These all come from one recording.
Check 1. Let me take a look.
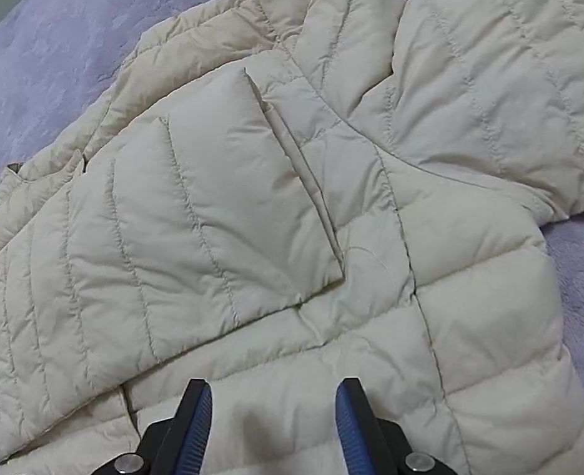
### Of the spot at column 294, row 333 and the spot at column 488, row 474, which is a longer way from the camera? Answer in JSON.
{"value": "spot at column 294, row 333"}

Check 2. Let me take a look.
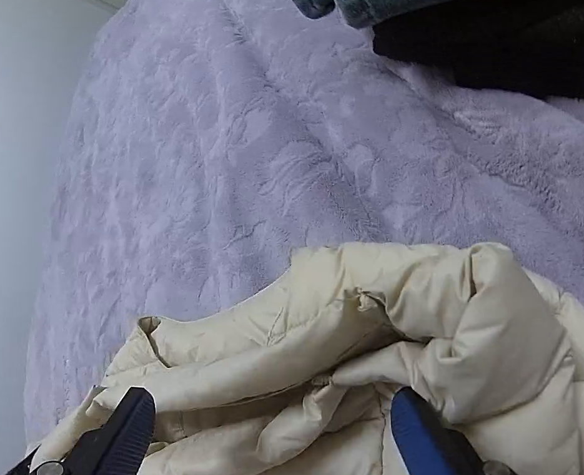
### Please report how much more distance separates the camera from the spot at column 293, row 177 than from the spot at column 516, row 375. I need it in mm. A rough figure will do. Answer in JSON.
{"value_mm": 153}

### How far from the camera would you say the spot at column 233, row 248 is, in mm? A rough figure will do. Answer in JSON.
{"value_mm": 279}

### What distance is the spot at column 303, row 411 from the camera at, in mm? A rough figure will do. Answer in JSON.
{"value_mm": 147}

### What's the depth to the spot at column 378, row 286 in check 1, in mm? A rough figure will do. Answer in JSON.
{"value_mm": 133}

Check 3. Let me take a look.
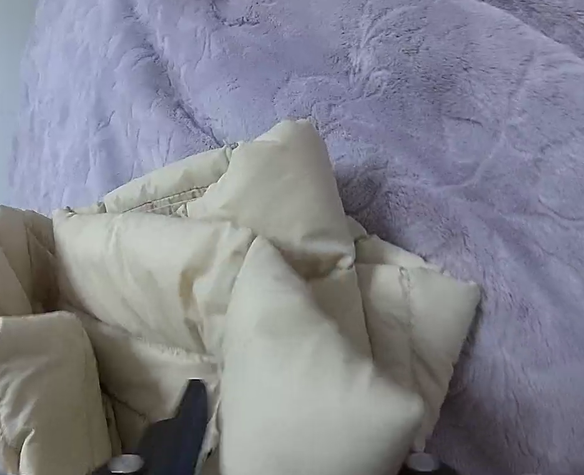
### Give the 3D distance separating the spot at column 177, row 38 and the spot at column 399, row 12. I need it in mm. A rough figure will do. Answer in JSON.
{"value_mm": 188}

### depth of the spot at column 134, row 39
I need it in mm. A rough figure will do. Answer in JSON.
{"value_mm": 320}

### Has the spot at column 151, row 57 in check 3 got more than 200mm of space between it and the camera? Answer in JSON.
{"value": true}

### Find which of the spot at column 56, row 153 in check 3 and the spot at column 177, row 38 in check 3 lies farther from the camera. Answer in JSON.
{"value": "spot at column 56, row 153 in check 3"}

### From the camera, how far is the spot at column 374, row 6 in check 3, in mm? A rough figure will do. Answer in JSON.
{"value_mm": 166}

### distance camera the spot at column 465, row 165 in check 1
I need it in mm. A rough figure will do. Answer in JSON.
{"value_mm": 138}

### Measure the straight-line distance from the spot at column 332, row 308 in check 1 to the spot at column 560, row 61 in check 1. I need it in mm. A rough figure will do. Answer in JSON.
{"value_mm": 153}

